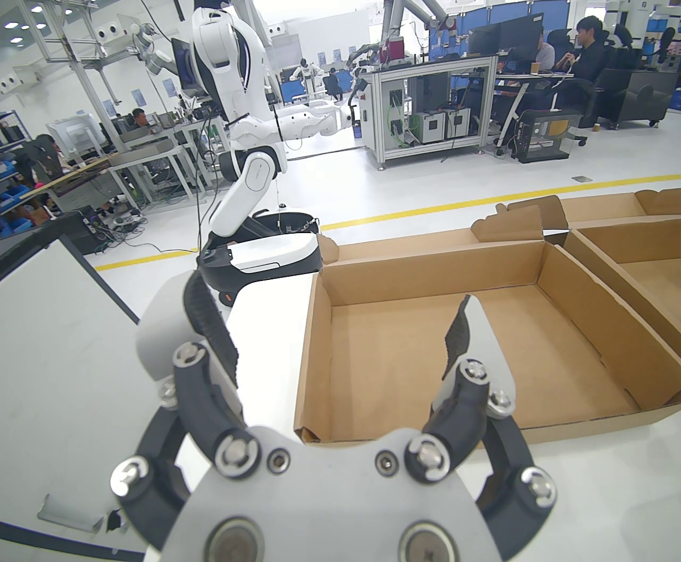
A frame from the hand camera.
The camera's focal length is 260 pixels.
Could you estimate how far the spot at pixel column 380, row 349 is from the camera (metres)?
Approximately 0.316 m

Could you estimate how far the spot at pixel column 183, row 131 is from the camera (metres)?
Approximately 3.045 m

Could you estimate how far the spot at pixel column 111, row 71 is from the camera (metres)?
Approximately 3.798 m

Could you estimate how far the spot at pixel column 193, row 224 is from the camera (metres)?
Approximately 2.593 m

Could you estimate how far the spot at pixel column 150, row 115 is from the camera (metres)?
Approximately 3.167 m

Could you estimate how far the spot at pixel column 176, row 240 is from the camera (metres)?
Approximately 2.384 m

